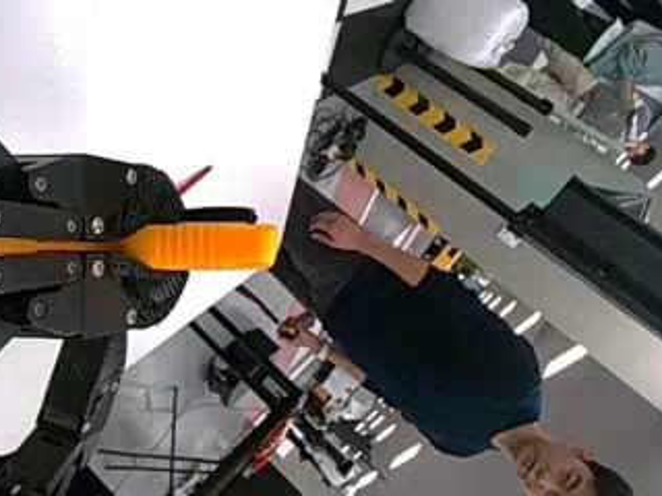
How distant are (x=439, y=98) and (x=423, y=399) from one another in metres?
1.985

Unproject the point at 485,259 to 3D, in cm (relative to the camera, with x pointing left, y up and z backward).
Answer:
(-95.6, -7.1, -279.8)

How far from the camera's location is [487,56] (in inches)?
88.93

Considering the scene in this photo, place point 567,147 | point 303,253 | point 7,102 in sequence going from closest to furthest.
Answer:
point 7,102, point 303,253, point 567,147

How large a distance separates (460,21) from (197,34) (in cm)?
213.1

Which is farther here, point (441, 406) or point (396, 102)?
point (396, 102)

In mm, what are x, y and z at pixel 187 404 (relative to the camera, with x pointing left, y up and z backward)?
(1338, -1454, -4147)

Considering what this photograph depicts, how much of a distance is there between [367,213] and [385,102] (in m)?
2.274

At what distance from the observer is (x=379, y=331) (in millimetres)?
1186

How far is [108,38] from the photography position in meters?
0.360

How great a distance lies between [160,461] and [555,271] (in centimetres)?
414.9

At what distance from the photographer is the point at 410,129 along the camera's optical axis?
8.790 feet

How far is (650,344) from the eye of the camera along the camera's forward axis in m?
2.432

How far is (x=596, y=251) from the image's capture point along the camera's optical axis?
1648 mm

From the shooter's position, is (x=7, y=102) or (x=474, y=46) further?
(x=474, y=46)

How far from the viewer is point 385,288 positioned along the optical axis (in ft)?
3.968

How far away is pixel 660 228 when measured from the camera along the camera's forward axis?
7.883ft

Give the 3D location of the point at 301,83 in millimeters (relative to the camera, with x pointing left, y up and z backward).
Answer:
(42, 229, -623)

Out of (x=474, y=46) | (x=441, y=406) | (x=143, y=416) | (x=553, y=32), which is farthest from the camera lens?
(x=143, y=416)

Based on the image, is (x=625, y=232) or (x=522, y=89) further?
(x=522, y=89)

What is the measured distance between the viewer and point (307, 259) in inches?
51.25

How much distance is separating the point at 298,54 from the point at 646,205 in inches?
68.13

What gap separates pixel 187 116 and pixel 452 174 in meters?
1.438
